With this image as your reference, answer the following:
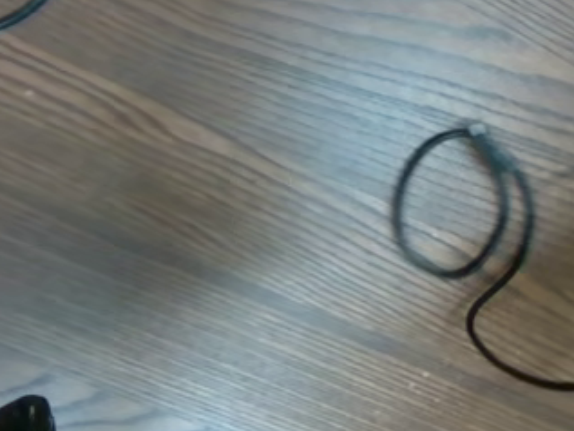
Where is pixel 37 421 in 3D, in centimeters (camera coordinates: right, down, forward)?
(-3.8, 3.2, 9.4)

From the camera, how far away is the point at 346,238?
33.8 centimetres

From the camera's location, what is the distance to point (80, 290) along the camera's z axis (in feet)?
1.093

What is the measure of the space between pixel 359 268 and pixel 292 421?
0.101 m

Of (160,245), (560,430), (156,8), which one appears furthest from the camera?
(560,430)

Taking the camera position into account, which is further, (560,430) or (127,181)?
(560,430)

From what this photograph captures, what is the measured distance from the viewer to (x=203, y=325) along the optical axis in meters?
0.341

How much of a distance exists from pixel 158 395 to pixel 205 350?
0.038 meters

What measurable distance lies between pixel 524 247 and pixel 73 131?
0.265m

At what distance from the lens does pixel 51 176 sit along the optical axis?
1.058ft

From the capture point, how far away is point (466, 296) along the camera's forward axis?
0.349 m

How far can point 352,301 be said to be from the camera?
1.131 feet

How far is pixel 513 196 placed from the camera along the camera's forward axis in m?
0.341

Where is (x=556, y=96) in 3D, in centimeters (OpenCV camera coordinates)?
(15.9, -7.0, 33.3)

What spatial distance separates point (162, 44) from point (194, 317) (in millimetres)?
150

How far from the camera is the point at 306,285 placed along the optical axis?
34.1 cm

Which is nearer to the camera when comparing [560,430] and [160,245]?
[160,245]

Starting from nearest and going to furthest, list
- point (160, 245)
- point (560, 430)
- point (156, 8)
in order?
point (156, 8) → point (160, 245) → point (560, 430)

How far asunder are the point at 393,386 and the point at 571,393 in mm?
121

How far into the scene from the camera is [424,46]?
32.4 cm

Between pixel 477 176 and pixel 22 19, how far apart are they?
0.256 m

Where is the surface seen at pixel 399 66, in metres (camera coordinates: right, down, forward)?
(0.063, -0.083, 0.325)
